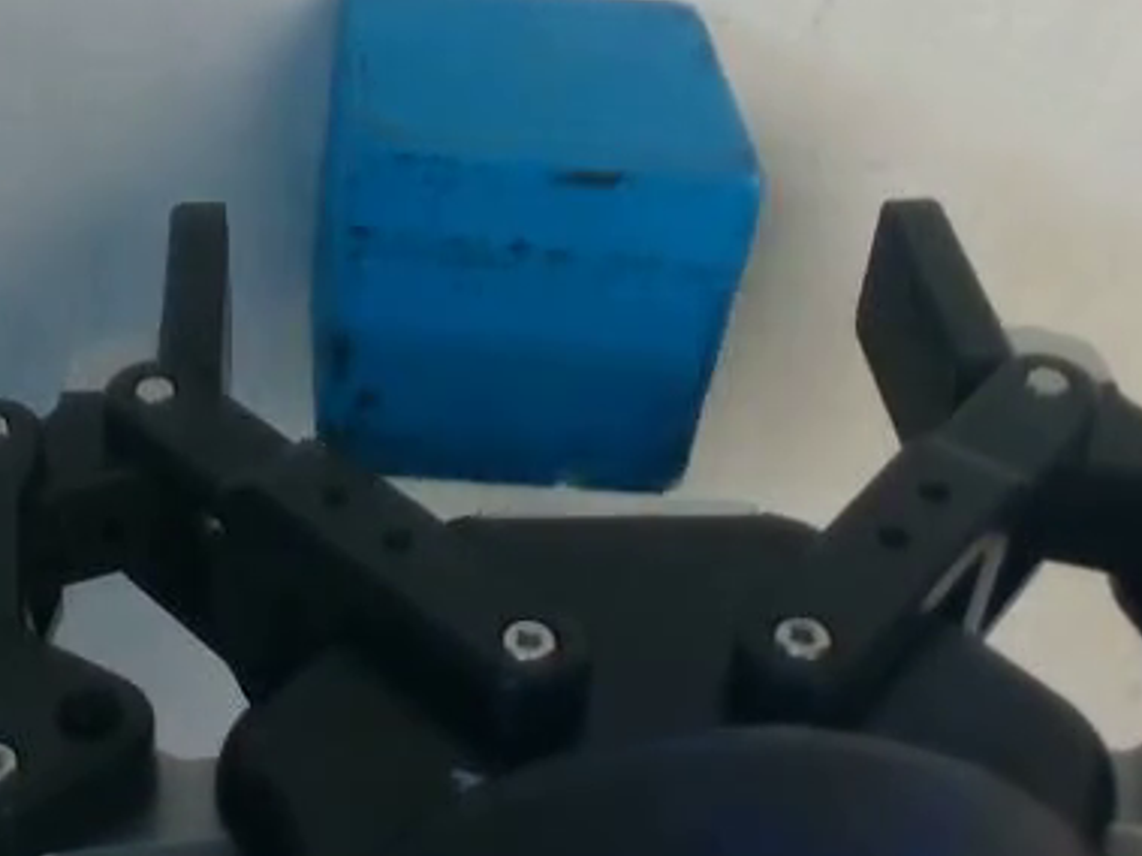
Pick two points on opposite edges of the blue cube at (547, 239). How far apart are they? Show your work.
True size: about 5.0 cm
Endpoints: (321, 220), (744, 256)
Size in pixels = sqrt((744 - 321)^2 + (256 - 220)^2) = 425 px
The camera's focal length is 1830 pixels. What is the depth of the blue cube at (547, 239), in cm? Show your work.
Depth = focal length * true size / size in pixels = 1830 * 5.0 / 425 = 21.5 cm
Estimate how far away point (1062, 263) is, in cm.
28.3
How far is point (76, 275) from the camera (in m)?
0.282
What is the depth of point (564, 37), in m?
0.239
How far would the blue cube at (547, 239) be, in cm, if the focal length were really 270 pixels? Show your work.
Depth = focal length * true size / size in pixels = 270 * 5.0 / 425 = 3.2 cm
